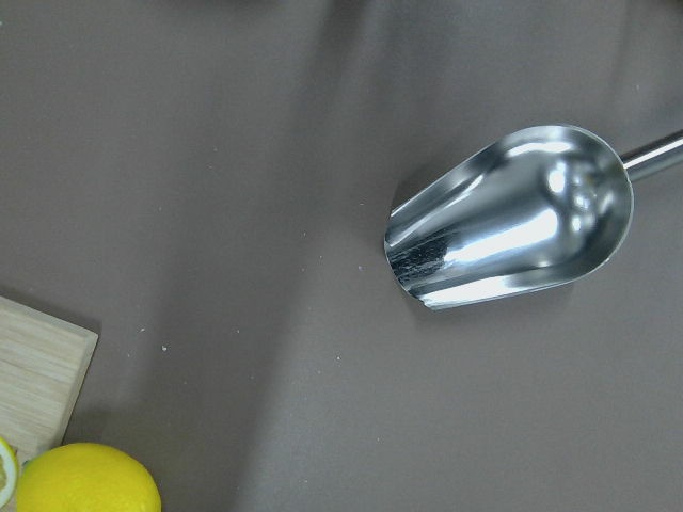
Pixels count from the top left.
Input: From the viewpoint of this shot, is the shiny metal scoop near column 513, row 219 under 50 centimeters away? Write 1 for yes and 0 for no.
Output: 1
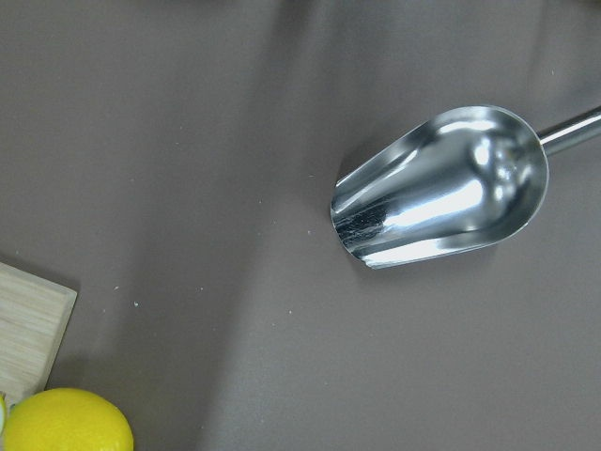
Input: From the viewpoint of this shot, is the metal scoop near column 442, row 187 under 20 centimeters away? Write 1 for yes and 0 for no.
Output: 0
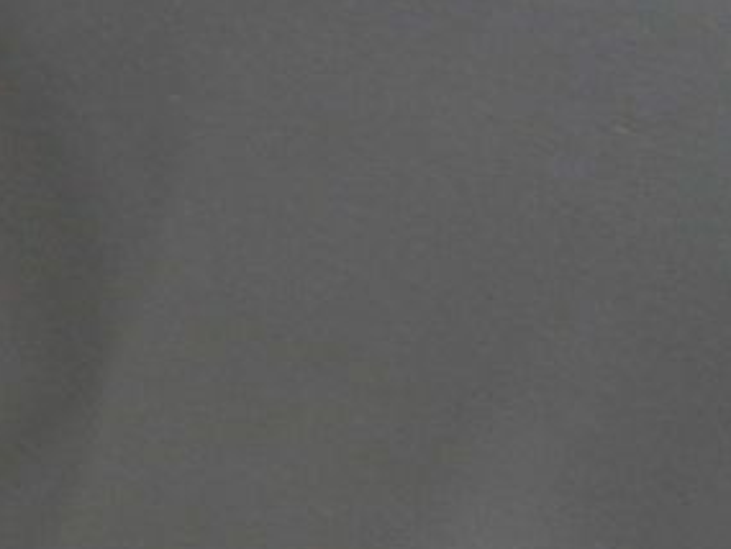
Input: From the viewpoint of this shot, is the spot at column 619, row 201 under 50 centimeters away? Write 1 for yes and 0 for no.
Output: 1
